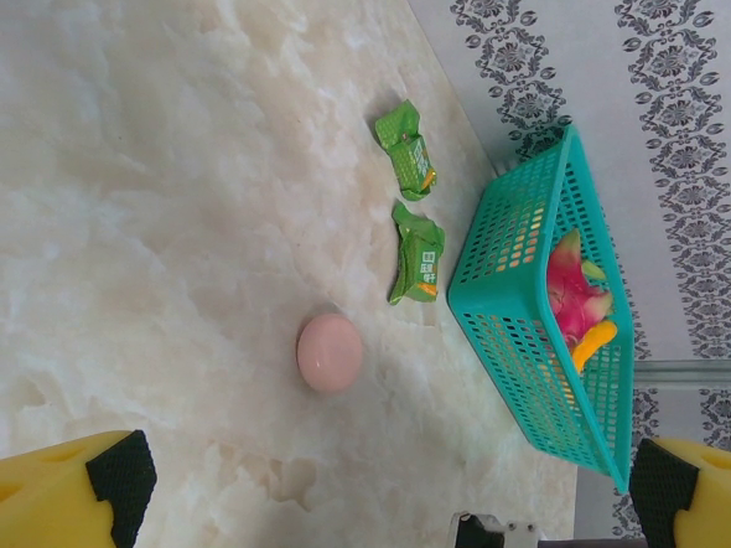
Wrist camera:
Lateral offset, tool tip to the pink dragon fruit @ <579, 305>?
right 0.189 meters
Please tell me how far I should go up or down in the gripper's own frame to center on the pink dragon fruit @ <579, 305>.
down 0.165 meters
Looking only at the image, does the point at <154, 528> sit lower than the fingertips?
yes
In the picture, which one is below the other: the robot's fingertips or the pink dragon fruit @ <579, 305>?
the robot's fingertips
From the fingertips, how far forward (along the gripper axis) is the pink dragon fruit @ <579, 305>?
approx. 0.362 meters
